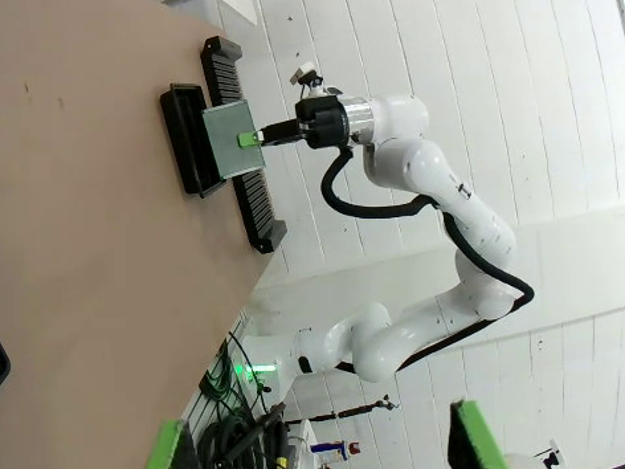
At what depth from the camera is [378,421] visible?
254.2 cm

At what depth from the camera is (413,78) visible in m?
2.107

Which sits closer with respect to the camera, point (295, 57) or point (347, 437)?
point (295, 57)

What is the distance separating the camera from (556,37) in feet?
6.418

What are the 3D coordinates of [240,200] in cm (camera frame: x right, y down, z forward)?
(-15.4, -7.3, 101.4)

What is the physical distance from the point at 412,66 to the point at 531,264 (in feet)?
3.692

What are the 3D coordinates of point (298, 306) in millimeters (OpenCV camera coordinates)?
(-68, 347, 2293)

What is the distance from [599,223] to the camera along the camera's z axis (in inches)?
83.87

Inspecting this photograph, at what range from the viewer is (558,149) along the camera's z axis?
208.1 cm

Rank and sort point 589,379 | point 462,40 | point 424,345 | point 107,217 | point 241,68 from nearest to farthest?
point 107,217 → point 424,345 → point 462,40 → point 241,68 → point 589,379

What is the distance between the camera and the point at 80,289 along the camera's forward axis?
0.438m

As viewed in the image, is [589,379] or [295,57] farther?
[589,379]

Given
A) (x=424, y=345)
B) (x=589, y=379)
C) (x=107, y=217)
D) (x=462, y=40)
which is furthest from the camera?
(x=589, y=379)

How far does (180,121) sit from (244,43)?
164.1cm

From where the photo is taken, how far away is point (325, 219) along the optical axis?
227.1 cm

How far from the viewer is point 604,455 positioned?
2.481 meters

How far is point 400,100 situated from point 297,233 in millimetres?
1487

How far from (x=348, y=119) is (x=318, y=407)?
6.474 ft

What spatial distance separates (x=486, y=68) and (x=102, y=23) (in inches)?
74.81

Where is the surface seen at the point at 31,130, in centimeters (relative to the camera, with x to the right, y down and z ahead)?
(-27.2, -10.4, 40.2)

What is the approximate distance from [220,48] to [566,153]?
181.3cm

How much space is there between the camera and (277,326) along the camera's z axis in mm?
2318

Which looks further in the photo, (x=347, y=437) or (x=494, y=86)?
(x=347, y=437)
